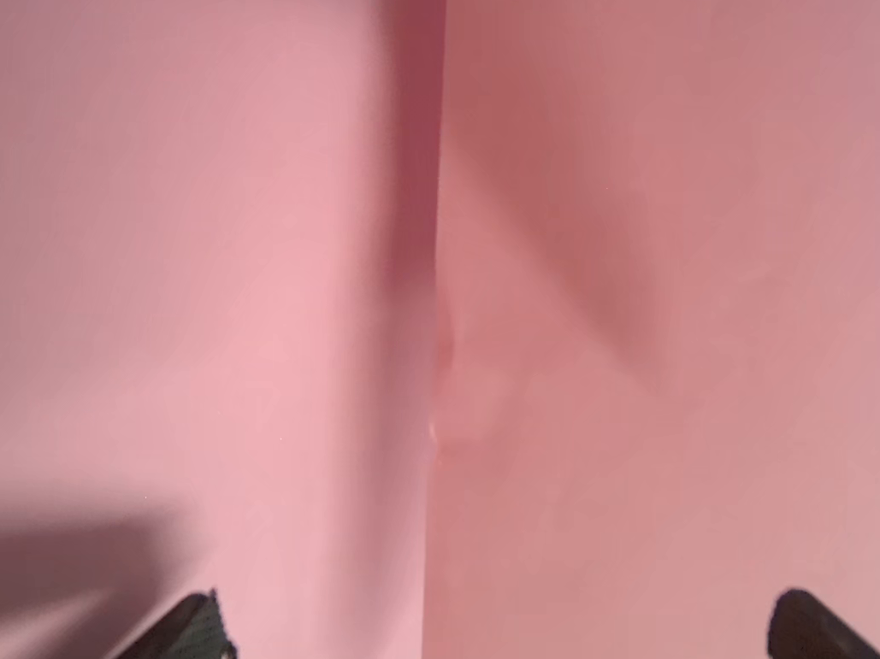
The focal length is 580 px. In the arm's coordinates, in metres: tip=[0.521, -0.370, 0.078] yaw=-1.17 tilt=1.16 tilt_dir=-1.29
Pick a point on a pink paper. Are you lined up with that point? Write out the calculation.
Pink paper: pixel (71, 44)
Spot straight below the gripper: (247, 508)
Offset right in the image ~ -0.002 m
Offset up in the image ~ 0.081 m
Image right, in the arm's axes = (cos(yaw), sin(yaw)) = (cos(-1.17), sin(-1.17)) = (0.390, -0.921)
Image up, in the arm's axes = (-sin(yaw), cos(yaw)) = (0.921, 0.390)
Move = offset right * image right + offset up * image up = -0.002 * (0.390, -0.921) + 0.081 * (0.921, 0.390) = (0.074, 0.033) m
Target = tip + move = (0.521, -0.370) + (0.074, 0.033) = (0.595, -0.337) m
Distance to move = sqrt(0.074**2 + 0.033**2) = 0.081 m
Lined up (within 0.02 m)? 0.081 >= 0.02, so no
